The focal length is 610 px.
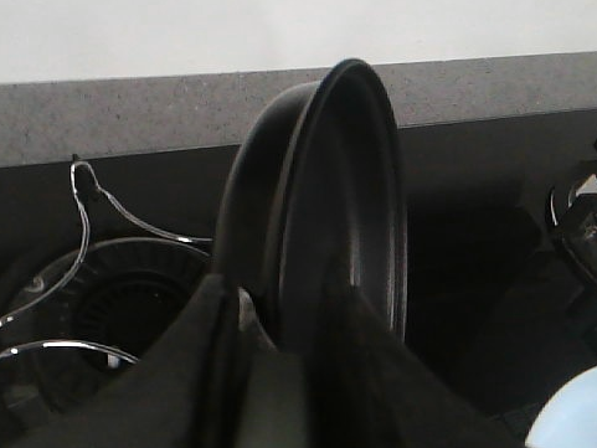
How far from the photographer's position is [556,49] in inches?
28.42

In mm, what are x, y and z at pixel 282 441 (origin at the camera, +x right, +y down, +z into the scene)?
(-2, 30, 87)

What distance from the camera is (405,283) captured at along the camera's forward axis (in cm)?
26.4

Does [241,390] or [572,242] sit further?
[572,242]

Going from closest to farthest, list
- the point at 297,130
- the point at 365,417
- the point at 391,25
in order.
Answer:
the point at 365,417 → the point at 297,130 → the point at 391,25

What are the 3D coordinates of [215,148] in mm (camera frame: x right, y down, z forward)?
(-69, -63, 500)

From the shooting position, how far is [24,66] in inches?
19.63

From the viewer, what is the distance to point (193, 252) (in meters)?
0.399

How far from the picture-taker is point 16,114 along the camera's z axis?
0.486m

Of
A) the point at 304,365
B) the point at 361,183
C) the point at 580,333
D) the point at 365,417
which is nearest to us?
the point at 365,417

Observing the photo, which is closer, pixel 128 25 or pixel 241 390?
pixel 241 390

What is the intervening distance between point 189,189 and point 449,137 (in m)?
0.260

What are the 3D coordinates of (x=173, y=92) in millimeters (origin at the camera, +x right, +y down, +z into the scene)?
(-113, -119, 541)

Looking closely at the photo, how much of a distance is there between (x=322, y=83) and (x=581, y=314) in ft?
1.217

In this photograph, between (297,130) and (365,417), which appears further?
(297,130)

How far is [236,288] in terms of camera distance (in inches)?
4.73

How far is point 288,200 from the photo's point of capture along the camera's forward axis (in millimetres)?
138

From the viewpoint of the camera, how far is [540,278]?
47.6 centimetres

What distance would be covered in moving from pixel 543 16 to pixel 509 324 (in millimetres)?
395

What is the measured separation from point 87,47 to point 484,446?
0.509 meters

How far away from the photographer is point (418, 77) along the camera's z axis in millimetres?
642

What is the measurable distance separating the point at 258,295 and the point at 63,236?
309mm

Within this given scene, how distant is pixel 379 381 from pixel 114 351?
276mm
